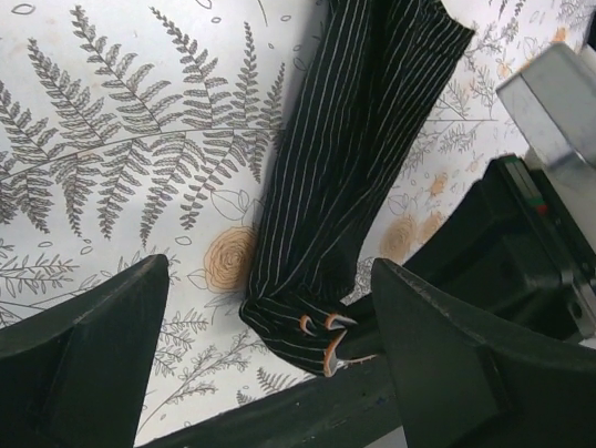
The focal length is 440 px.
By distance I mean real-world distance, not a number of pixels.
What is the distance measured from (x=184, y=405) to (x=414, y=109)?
217 millimetres

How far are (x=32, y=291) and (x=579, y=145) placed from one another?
203mm

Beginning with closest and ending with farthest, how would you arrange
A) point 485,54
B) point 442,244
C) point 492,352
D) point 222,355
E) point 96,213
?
point 492,352 → point 96,213 → point 442,244 → point 222,355 → point 485,54

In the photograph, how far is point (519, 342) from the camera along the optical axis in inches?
3.14

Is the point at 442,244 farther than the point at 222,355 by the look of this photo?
No

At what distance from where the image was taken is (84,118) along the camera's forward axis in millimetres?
162

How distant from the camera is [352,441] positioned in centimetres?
42.4

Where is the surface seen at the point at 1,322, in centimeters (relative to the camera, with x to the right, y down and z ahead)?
(-12.2, 4.1, 17.2)

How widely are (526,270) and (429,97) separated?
0.120 m

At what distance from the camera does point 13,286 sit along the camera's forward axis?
0.170 metres

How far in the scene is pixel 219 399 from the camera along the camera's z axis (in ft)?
0.910

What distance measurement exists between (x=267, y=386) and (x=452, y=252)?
0.566ft

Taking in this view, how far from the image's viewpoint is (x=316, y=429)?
1.219ft

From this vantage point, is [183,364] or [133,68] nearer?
[133,68]

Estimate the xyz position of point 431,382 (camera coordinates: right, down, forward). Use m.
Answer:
(0.029, 0.034, 0.097)

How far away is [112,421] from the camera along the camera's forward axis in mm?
99

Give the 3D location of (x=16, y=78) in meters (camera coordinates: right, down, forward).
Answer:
(-0.098, -0.051, 0.143)

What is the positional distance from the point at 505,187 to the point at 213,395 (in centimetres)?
20.5

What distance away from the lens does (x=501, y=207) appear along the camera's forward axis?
0.176 m

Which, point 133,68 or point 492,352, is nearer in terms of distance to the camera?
point 492,352

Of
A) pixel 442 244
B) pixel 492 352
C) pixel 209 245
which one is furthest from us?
pixel 209 245

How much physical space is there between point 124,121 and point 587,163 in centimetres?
16.2

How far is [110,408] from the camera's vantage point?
0.098 metres
